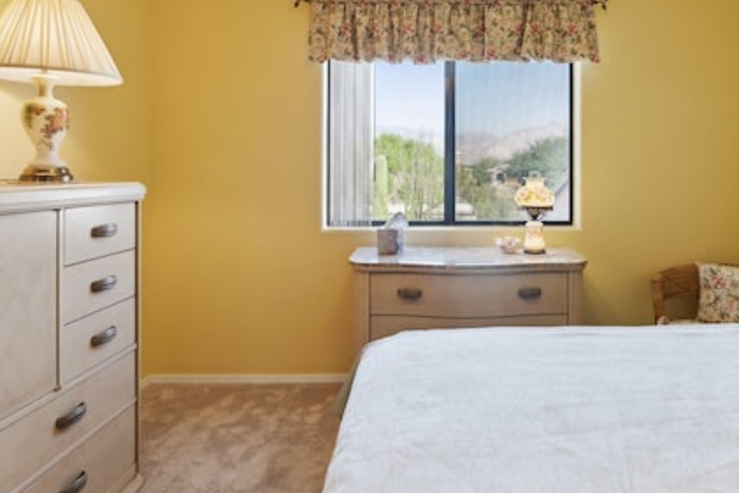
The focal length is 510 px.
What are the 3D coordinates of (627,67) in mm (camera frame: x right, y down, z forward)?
(1584, -1099, 2825)

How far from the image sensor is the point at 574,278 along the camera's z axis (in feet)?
8.41

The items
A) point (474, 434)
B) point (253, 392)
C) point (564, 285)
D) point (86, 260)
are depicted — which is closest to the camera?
point (474, 434)

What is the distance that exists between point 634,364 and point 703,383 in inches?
7.3

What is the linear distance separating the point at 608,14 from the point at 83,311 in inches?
119

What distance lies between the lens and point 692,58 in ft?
9.06

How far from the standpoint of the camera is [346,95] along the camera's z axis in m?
3.03

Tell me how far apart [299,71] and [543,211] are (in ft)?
5.54

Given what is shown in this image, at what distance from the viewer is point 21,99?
2312 millimetres

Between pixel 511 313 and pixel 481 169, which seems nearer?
pixel 511 313

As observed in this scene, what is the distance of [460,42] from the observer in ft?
9.35

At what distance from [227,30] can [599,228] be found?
2.56 metres

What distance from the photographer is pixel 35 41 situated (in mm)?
1866

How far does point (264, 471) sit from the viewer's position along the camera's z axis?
7.69 feet

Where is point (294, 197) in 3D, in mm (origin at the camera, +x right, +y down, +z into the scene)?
(-437, -312, 3163)

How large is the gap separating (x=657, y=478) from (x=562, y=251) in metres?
2.13

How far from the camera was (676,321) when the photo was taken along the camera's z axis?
2860 millimetres

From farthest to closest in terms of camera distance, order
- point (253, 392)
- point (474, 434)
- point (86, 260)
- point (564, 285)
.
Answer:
point (253, 392) → point (564, 285) → point (86, 260) → point (474, 434)

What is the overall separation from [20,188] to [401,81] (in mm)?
2166

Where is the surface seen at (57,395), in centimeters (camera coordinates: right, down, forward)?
(-97, 46, 183)

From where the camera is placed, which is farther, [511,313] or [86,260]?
[511,313]

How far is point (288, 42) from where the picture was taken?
3044mm

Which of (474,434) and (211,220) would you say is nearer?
(474,434)
